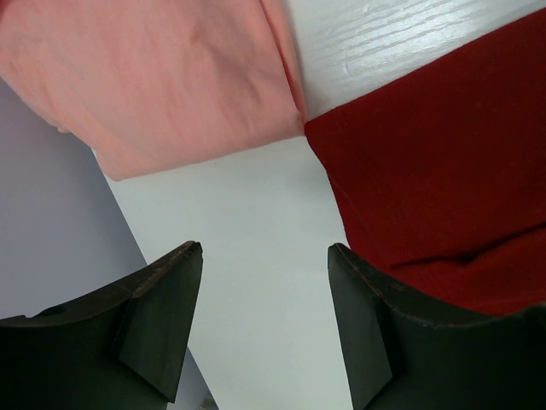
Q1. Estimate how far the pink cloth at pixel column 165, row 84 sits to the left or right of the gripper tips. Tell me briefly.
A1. About 5.6 centimeters left.

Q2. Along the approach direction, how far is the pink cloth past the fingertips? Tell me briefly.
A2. Around 9.3 centimeters to go.

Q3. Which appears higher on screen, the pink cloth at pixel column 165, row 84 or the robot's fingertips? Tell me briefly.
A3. The pink cloth at pixel column 165, row 84 is higher in the picture.

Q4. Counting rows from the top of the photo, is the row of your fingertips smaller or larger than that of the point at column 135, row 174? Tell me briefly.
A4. The row number is larger for the fingertips.

